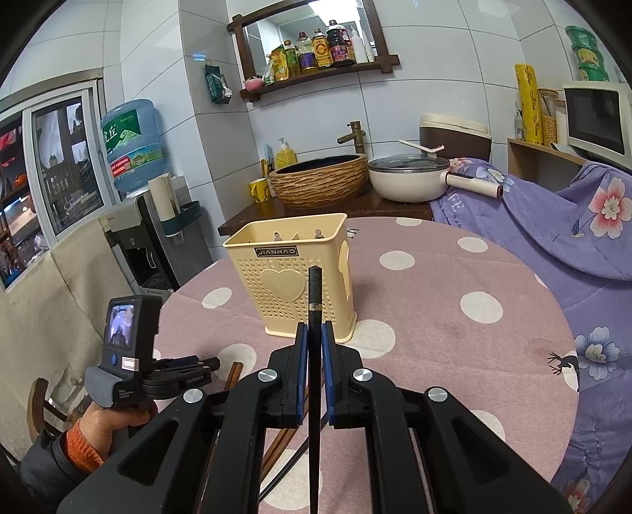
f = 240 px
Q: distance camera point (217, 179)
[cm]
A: Estimated at 91.0 cm.
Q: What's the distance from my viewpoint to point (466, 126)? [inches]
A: It's 26.2 in away.
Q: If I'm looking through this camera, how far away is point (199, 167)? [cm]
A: It's 85.9 cm away.
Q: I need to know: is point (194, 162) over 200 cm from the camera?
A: no
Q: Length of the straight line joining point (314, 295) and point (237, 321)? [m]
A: I'd say 0.304 m.
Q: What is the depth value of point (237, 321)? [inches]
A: Roughly 15.4 in from the viewpoint.
